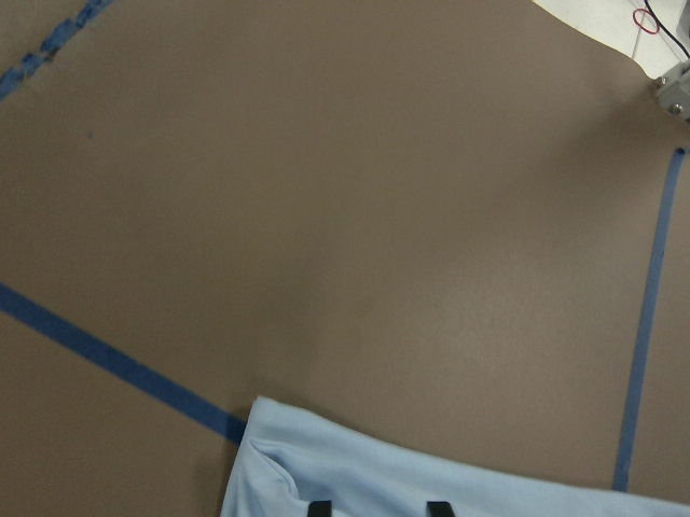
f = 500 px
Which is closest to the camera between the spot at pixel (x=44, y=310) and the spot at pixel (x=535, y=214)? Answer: spot at pixel (x=44, y=310)
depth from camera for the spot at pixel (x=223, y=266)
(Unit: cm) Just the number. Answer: 26
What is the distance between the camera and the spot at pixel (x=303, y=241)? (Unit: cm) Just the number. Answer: 28
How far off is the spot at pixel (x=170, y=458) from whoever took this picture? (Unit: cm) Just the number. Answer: 22
